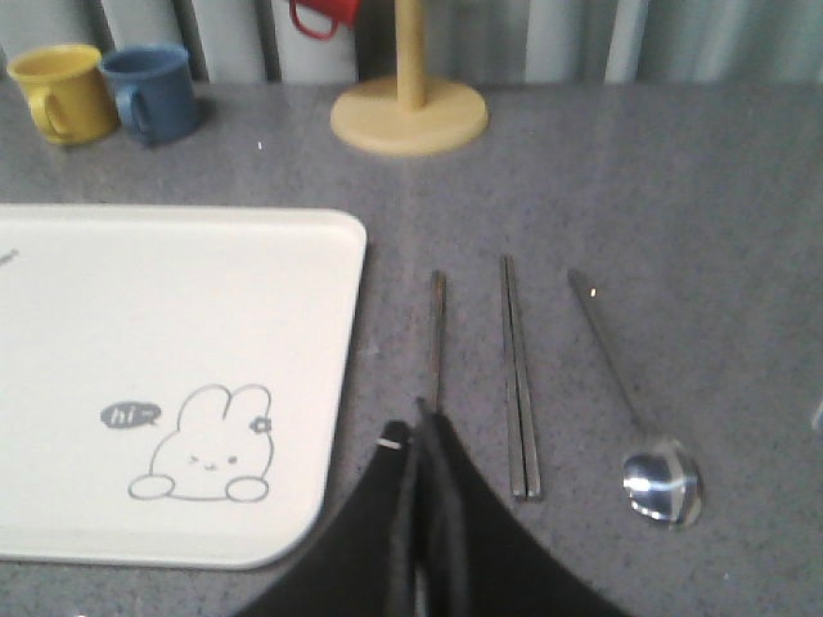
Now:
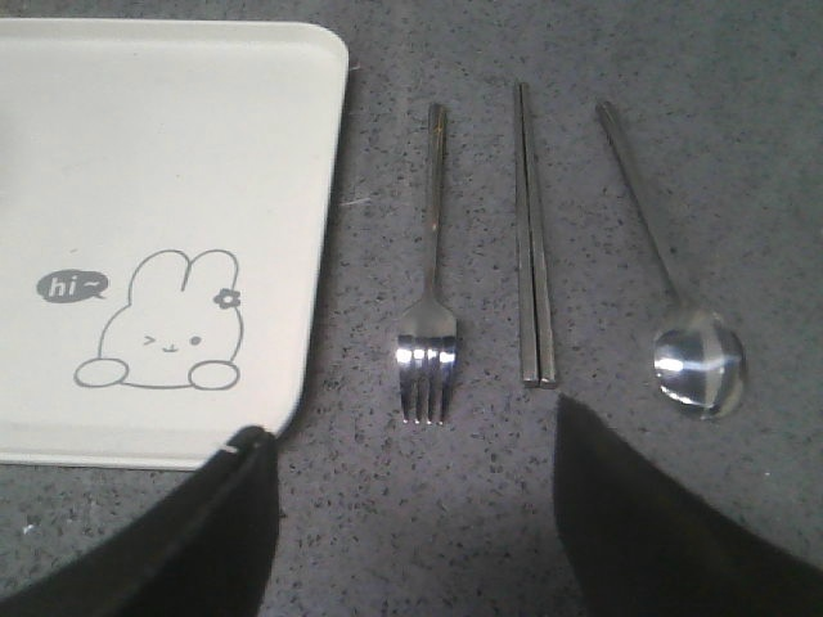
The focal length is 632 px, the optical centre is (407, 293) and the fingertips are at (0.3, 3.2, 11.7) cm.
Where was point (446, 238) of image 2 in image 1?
[446, 375]
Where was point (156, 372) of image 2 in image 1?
[198, 486]
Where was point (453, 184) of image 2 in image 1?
[451, 333]
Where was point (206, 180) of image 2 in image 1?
[246, 329]
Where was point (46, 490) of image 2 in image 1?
[98, 587]
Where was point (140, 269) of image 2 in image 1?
[188, 401]
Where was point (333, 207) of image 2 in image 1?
[352, 351]
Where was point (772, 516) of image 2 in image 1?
[731, 612]
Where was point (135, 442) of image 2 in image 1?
[178, 546]
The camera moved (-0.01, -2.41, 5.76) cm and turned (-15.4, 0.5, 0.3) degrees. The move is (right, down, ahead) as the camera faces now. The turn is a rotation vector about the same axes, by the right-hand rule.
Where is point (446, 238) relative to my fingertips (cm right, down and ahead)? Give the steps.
In image 1: (446, 375)
Lens distortion: small
Corrected for the turn = (446, 375) rotated by (15.4, -0.5, -0.3) degrees = (440, 204)
Parallax in y = 204 - 238 = -34 px
Pixels from centre = 204 - 293 = -89 px
Depth = (focal length * move down - pixels from centre * move ahead) / parallax = (632 * (-2.41) - (-89) * 5.76) / (-34) = (-1523.12 - (-512.64)) / (-34) = -1010.48 / (-34) = 29.7 cm
Right of the camera = (x - centre x) * depth / focal length = (446 - 407) * 29.7 / 632 = 1.8 cm
Down from the camera = (y - centre y) * depth / focal length = (238 - 293) * 29.7 / 632 = -2.6 cm
From the fingertips = (right, down, depth) - fingertips = (1.8, -2.6, 29.7) - (0.3, 3.2, 11.7) = (1.5, -5.8, 18.0) cm
If I closed now, would that point be between the fingertips? no
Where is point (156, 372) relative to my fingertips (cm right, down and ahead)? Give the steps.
In image 1: (198, 486)
Lens distortion: small
Corrected for the turn = (198, 486) rotated by (15.4, -0.5, -0.3) degrees = (202, 312)
Parallax in y = 312 - 372 = -60 px
Pixels from centre = 312 - 293 = 19 px
Depth = (focal length * move down - pixels from centre * move ahead) / parallax = (632 * (-2.41) - 19 * 5.76) / (-60) = (-1523.12 - 109.44) / (-60) = -1632.56 / (-60) = 27.2 cm
Right of the camera = (x - centre x) * depth / focal length = (156 - 407) * 27.2 / 632 = -10.8 cm
Down from the camera = (y - centre y) * depth / focal length = (372 - 293) * 27.2 / 632 = 3.4 cm
From the fingertips = (right, down, depth) - fingertips = (-10.8, 3.4, 27.2) - (0.3, 3.2, 11.7) = (-11.1, 0.2, 15.5) cm
If I closed now, would that point be between the fingertips? no
